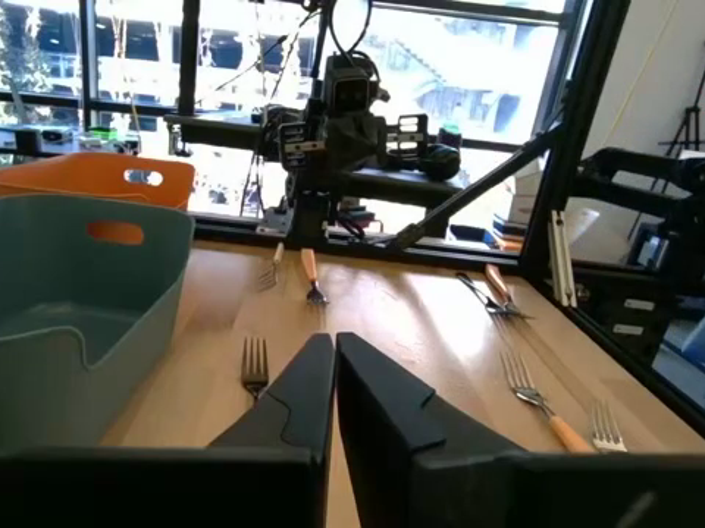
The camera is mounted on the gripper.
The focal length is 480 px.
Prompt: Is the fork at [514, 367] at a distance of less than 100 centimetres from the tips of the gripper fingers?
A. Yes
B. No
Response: A

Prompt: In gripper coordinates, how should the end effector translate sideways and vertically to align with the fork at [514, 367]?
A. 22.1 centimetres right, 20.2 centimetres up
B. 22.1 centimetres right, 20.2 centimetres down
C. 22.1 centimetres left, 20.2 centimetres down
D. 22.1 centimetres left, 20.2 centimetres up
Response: B

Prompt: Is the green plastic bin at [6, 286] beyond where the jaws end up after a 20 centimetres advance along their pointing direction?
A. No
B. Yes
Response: B

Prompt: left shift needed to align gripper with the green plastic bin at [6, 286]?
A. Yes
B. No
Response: A

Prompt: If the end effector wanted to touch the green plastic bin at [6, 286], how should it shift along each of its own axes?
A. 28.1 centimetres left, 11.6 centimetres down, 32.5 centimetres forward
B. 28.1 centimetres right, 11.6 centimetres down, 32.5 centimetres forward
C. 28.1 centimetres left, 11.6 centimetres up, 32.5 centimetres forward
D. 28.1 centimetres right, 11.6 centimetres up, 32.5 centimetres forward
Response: A

